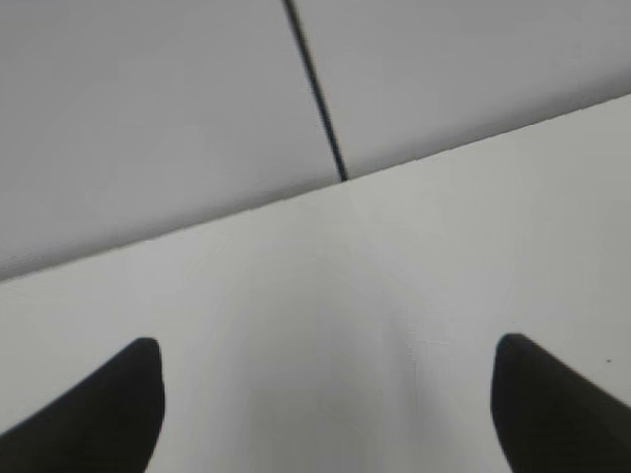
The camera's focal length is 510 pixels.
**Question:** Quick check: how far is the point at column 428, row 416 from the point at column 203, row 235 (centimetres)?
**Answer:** They're about 21 cm apart.

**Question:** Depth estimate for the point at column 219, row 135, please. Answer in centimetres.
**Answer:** Close to 35 cm.

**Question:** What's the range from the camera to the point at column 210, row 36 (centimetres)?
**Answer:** Around 29 cm.

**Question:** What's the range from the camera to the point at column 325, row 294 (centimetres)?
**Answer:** Looks like 34 cm.

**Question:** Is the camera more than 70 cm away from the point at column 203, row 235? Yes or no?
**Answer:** No

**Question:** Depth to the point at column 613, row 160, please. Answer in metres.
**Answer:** Estimated at 0.34 m.

